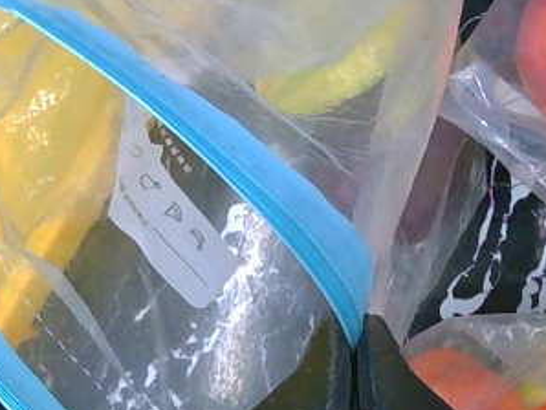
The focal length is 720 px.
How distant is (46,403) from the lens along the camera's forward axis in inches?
8.42

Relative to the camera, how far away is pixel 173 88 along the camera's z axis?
5.15 inches

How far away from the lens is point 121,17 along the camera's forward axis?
15.1cm

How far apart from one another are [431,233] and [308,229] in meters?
0.256

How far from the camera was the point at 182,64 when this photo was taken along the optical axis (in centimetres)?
14.3

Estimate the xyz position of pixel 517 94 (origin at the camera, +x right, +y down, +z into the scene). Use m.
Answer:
(0.101, -0.046, 0.288)

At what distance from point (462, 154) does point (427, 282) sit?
0.235ft

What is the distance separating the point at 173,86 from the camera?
13.1cm

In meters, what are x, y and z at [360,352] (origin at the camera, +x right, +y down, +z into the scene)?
(0.015, 0.025, 0.120)

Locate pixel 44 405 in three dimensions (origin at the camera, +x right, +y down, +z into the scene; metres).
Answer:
(-0.065, 0.058, 0.214)

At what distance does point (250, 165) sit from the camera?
0.406 ft

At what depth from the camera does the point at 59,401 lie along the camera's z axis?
0.215 meters

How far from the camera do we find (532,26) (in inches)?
11.89

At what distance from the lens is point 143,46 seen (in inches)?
5.62
